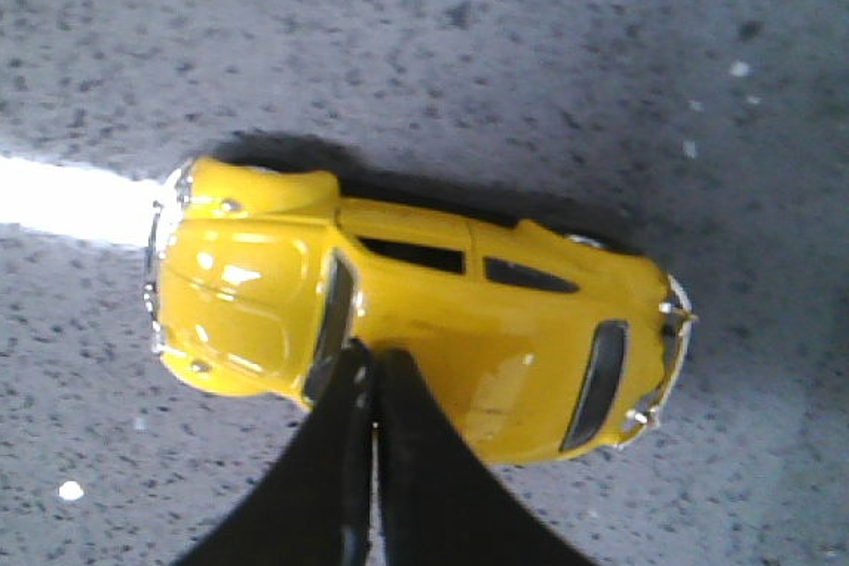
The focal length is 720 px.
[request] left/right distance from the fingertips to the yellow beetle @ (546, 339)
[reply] Right 29 mm
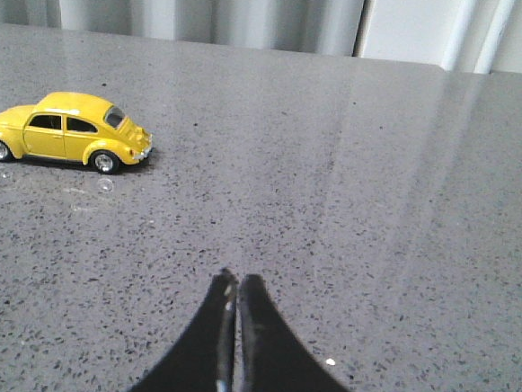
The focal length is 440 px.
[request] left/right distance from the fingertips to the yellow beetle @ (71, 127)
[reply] Left 103 mm
